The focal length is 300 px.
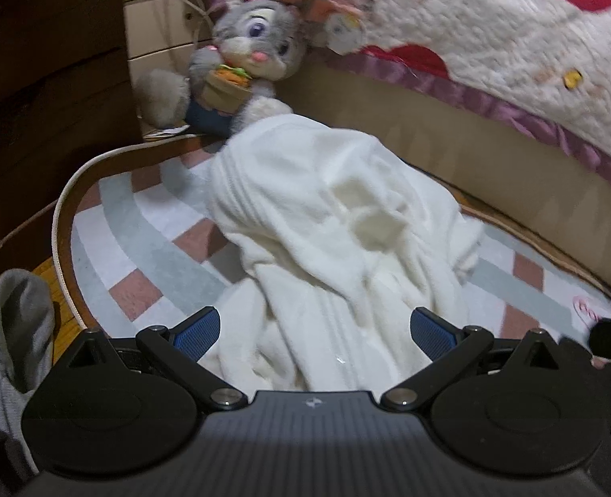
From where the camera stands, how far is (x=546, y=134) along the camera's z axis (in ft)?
1.195

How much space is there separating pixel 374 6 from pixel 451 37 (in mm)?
174

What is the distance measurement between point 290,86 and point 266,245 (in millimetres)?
540

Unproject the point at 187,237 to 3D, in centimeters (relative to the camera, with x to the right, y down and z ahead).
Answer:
(-17.0, -1.5, 40.8)

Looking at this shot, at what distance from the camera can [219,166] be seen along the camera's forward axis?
1.091 ft

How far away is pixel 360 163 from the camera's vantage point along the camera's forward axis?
33.2 cm

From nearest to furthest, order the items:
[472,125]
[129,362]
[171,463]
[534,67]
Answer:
[171,463]
[129,362]
[534,67]
[472,125]

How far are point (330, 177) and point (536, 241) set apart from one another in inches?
18.54

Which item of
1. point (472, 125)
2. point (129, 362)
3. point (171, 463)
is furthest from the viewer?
point (472, 125)

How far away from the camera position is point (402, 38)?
45.5cm

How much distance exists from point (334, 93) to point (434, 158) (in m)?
0.272

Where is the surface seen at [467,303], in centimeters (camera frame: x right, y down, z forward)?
(22.0, 7.6, 35.9)

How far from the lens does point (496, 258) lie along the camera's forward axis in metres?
0.431

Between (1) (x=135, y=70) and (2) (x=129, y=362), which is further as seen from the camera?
(1) (x=135, y=70)

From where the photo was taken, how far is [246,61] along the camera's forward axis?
491 mm

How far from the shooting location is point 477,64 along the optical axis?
397mm

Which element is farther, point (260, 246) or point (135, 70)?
point (135, 70)

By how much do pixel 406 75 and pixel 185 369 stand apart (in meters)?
0.611

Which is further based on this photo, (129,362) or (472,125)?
(472,125)

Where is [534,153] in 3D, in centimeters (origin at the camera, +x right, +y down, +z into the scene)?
(42.2, -17.5, 41.0)

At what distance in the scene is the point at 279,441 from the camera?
4.8cm

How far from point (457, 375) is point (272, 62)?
61.3cm

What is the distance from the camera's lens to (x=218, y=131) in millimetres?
554
